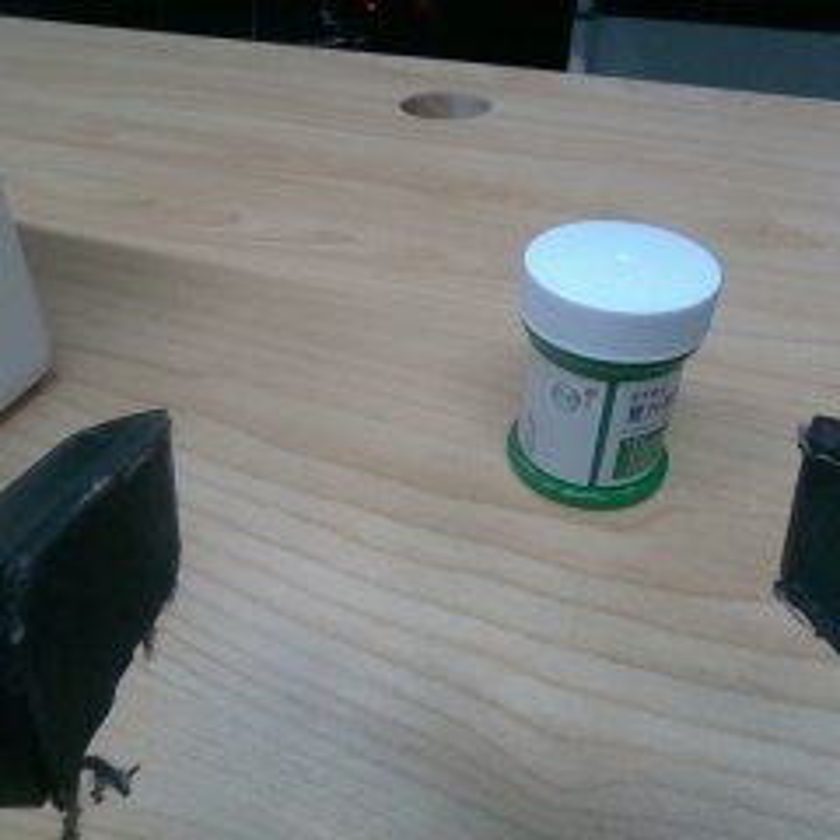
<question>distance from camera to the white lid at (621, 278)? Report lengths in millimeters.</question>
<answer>153 mm or so.</answer>
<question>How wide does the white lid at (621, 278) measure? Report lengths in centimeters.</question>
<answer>Close to 4 cm.</answer>
